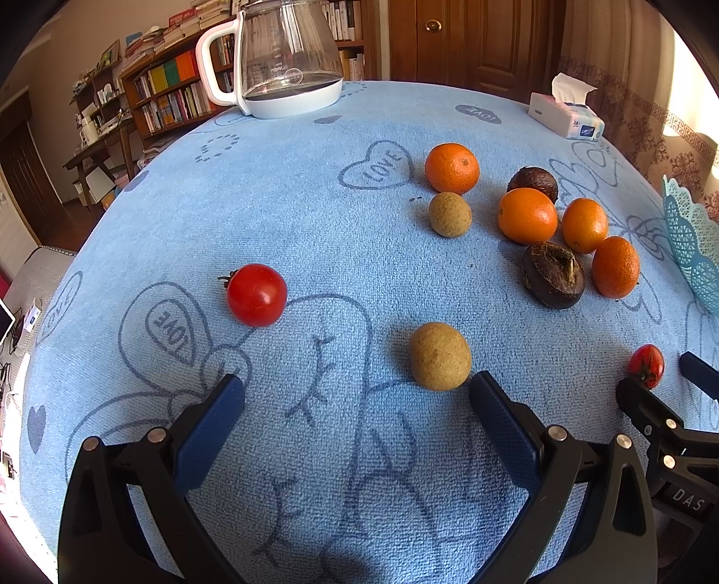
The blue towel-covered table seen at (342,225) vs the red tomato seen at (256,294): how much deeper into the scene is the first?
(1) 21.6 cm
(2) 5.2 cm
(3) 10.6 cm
(2)
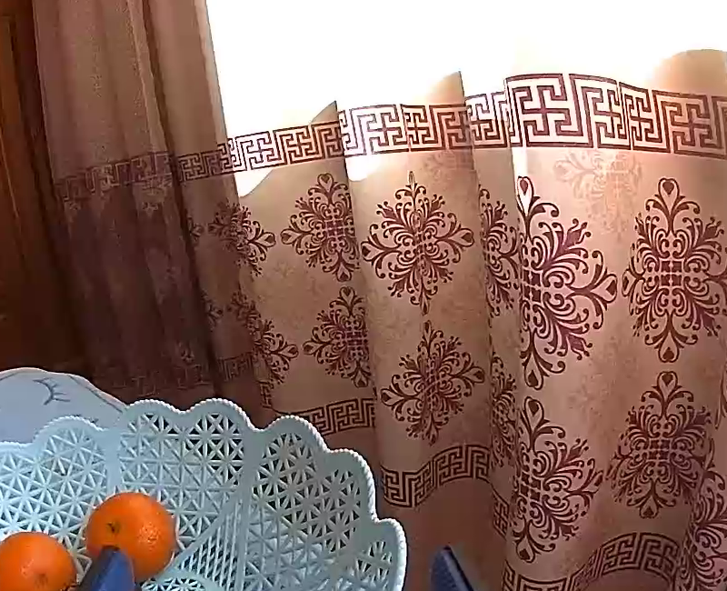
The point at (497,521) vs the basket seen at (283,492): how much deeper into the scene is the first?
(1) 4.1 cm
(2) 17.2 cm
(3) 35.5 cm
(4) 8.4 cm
(3)
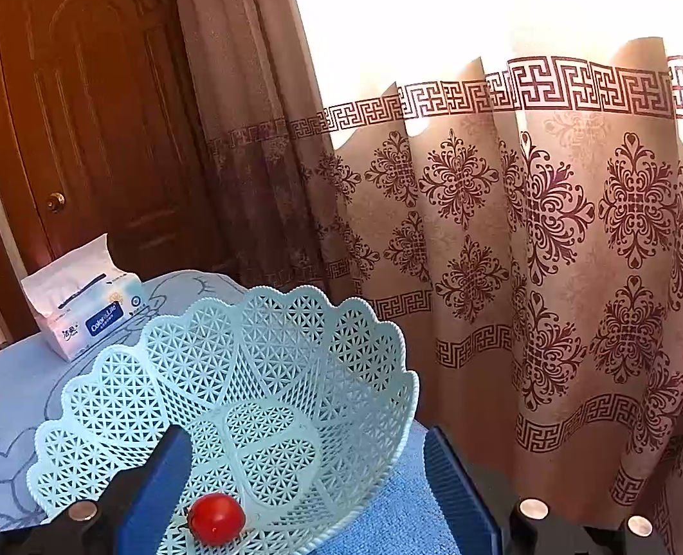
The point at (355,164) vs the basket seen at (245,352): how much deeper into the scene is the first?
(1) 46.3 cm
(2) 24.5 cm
(1)
